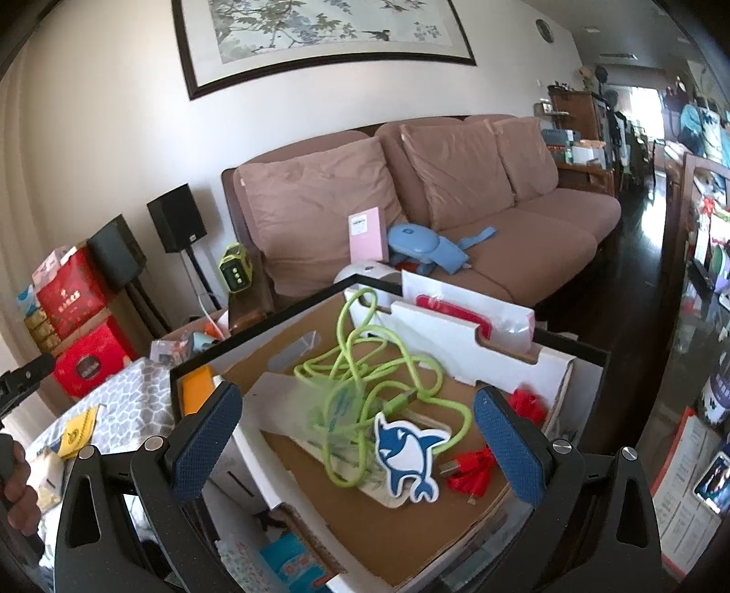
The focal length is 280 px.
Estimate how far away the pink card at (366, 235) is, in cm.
88.4
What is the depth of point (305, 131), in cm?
105.1
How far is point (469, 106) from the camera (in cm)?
131.9
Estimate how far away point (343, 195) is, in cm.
90.4
